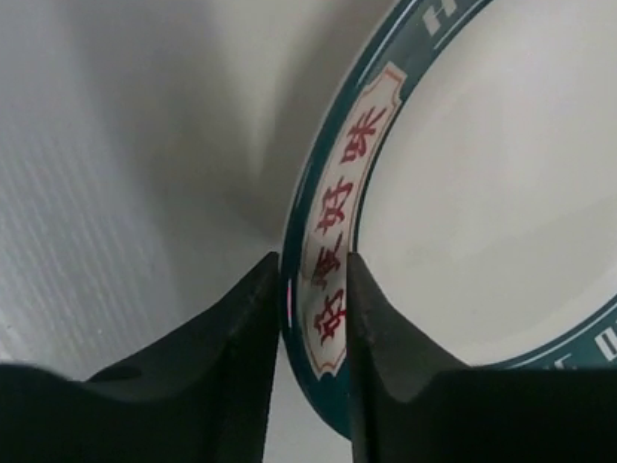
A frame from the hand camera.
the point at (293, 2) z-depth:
12.3 cm
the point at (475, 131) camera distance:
16.1 cm
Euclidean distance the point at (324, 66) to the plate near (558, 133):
8.4 cm
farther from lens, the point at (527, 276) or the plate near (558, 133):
The point at (527, 276)
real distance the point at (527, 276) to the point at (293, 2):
13.5 cm
